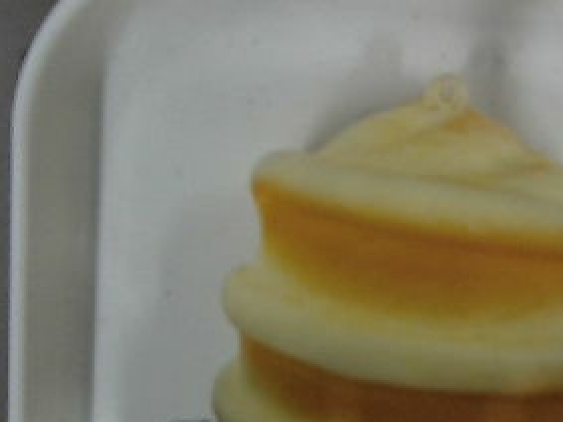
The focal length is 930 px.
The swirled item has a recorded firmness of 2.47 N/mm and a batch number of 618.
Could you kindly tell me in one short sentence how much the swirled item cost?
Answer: I'm sorry, but I can't tell its price from the photo.
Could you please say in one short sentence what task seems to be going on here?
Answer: The camera seems to be viewing a swirled, bread-like item on a tray, perhaps to pick it up, though no action is visible.
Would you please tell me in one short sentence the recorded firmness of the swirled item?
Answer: The recorded firmness of the swirled item is 2.47 N/mm.
Compute the depth of pixel (118, 325) in camera coordinates.
Answer: ~16.4 centimetres
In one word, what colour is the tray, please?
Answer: White
how far is it pixel (550, 210) to the bread at (432, 305)
Answer: ~2.1 centimetres
